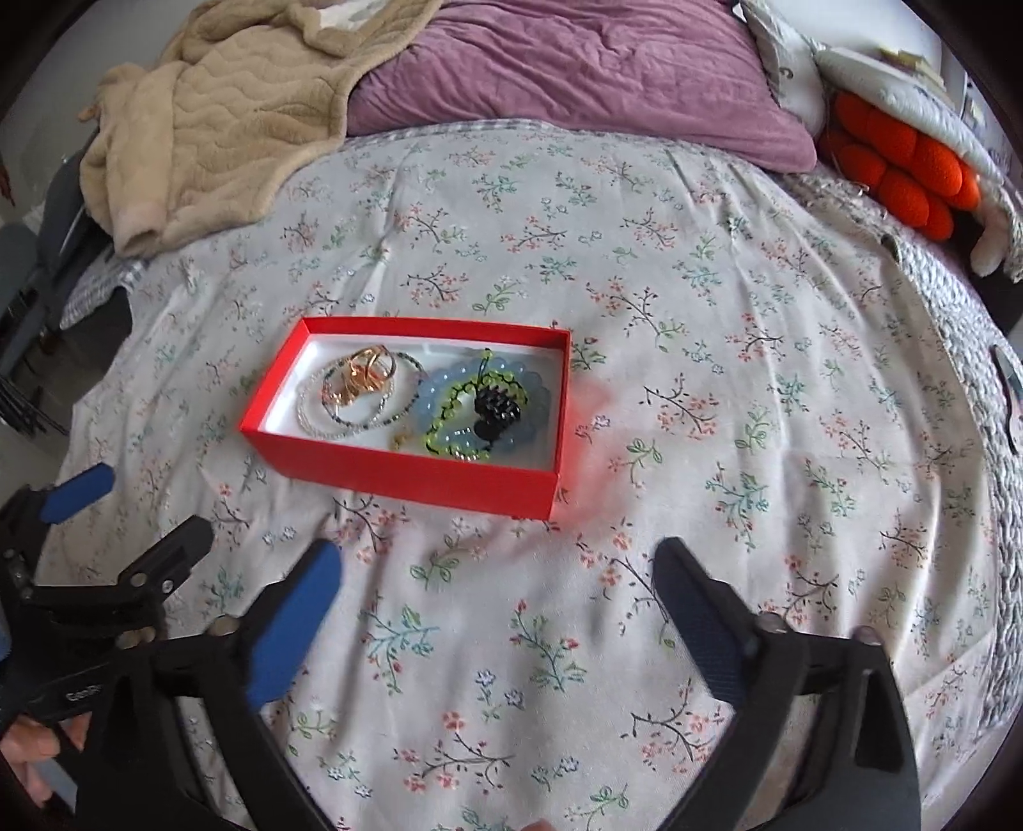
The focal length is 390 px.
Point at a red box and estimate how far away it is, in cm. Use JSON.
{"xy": [470, 486], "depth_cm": 19.3}
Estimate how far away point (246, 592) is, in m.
0.20
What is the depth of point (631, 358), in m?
0.27
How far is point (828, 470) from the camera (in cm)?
20.5
